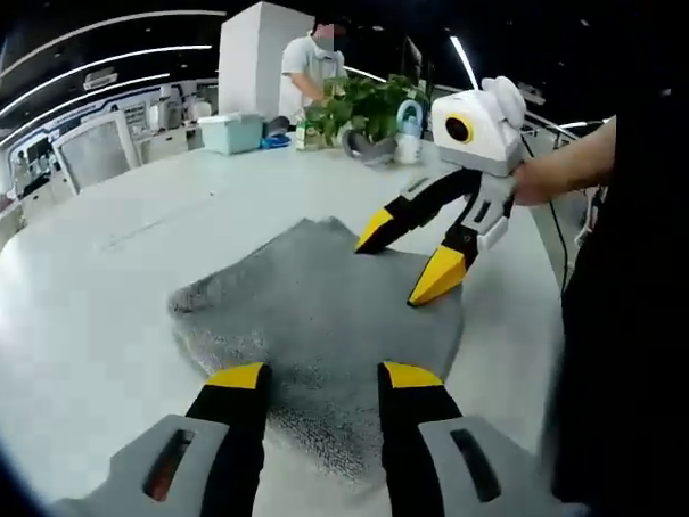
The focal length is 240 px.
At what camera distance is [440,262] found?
0.161 m

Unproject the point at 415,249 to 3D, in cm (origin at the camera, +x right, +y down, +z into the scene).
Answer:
(8.8, -1.1, 29.3)

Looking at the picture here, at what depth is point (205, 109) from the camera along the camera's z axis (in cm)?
233.1

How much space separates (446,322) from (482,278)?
0.124 metres

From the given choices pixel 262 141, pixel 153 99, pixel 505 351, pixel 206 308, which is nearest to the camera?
pixel 206 308

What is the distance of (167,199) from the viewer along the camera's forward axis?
0.364 metres

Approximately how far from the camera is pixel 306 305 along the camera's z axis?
0.162 m

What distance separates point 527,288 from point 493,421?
7.94 inches

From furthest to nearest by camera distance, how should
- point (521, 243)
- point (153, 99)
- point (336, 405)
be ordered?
point (153, 99) > point (521, 243) > point (336, 405)

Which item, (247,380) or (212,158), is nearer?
(247,380)

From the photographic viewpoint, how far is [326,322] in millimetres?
154

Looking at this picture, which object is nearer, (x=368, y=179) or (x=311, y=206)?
(x=311, y=206)

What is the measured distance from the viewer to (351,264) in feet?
0.657

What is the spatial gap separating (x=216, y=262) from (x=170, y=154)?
2541mm

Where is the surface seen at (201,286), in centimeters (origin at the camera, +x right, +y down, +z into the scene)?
(-10.3, 2.0, 15.1)

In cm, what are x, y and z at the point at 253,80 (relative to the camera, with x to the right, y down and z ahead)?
(-116.2, -234.9, 236.5)

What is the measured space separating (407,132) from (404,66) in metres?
1.205

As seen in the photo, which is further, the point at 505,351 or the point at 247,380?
the point at 505,351

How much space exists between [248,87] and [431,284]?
11.587ft

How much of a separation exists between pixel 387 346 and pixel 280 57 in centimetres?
375.6

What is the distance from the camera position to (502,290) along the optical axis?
24.3 cm

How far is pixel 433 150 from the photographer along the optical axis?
1092 millimetres

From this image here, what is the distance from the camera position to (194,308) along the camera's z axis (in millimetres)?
142
